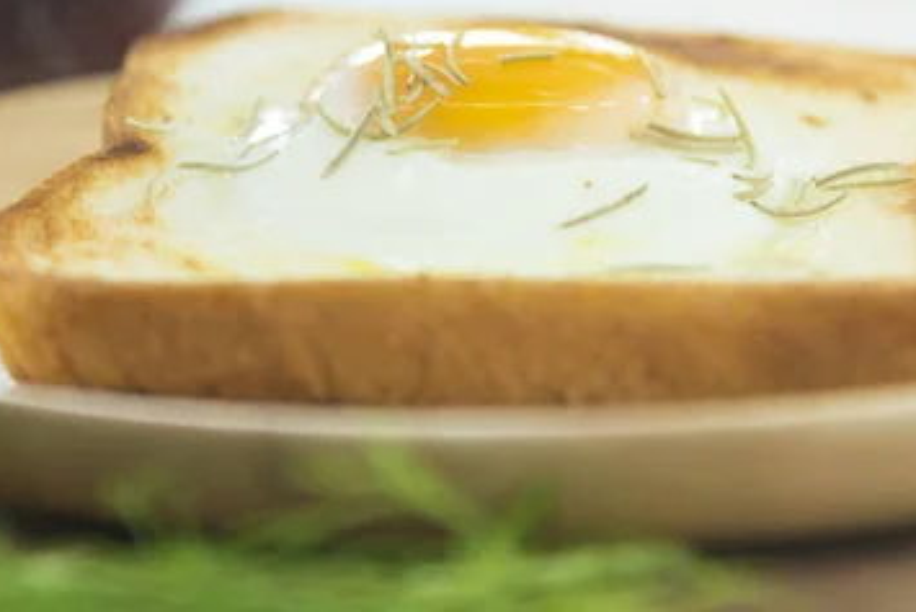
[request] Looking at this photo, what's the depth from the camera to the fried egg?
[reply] ~37.8 centimetres
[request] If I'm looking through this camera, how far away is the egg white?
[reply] ~36.7 centimetres
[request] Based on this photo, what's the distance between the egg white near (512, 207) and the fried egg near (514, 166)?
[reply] ~1.1 centimetres
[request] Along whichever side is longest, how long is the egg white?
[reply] ~8.5 centimetres
